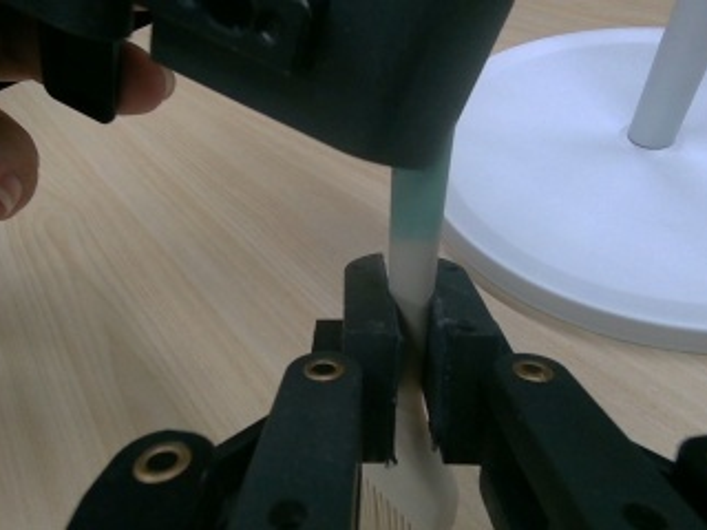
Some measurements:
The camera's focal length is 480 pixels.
Guess how far the surface at column 206, row 135 is from the lens. I need it in millimeters. Tell me briefly.
Roughly 289 millimetres.
Give me the depth of the surface at column 458, row 221. I need it in millimeters. Tell me briefly.
That's 195 millimetres.
Estimate the distance that separates the surface at column 632, row 38 and the surface at column 336, row 195. I need it in millimeters. Tell me briefly.
193 millimetres
The surface at column 420, row 316 is how far from the camera? I need it in millimeters. Tell me briefly.
Estimated at 86 millimetres.
